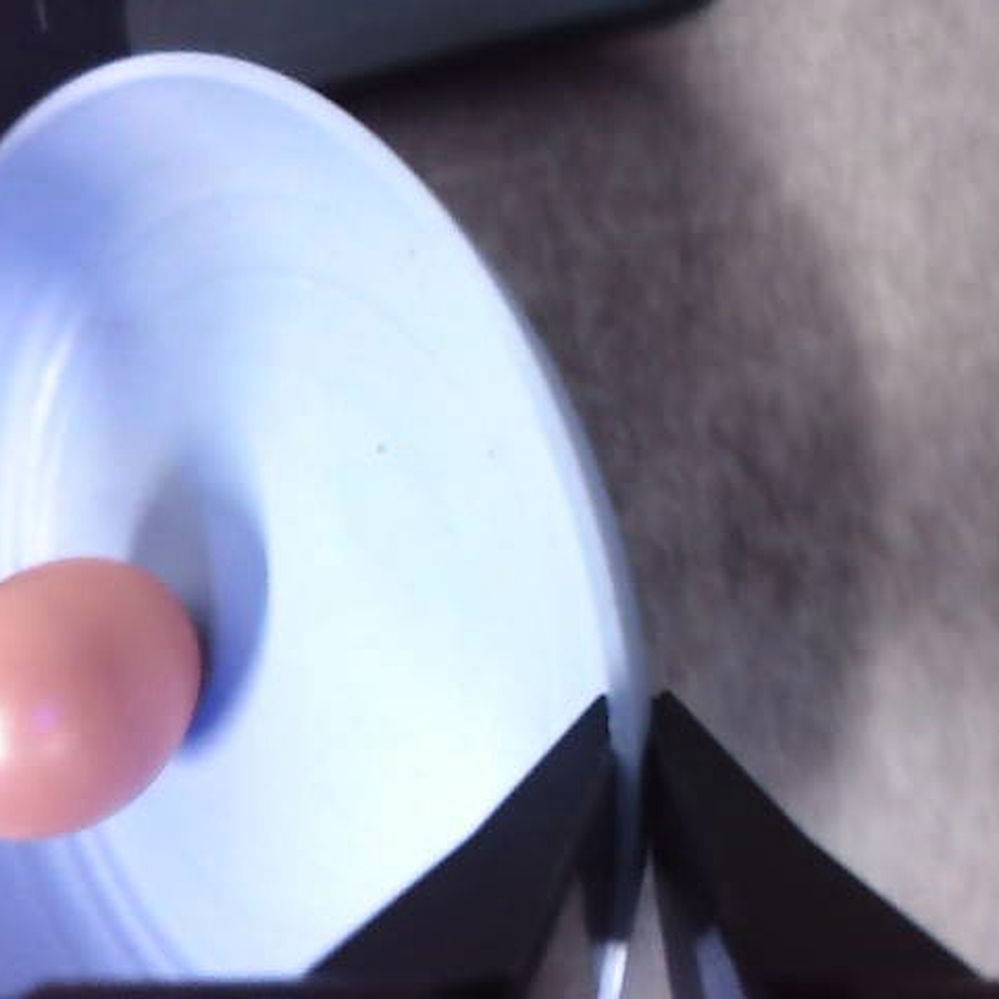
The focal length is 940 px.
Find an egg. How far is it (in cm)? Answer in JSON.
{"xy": [63, 698], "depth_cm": 15.6}
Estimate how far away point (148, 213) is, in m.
0.167
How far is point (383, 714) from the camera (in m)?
0.165
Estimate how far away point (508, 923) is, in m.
0.071
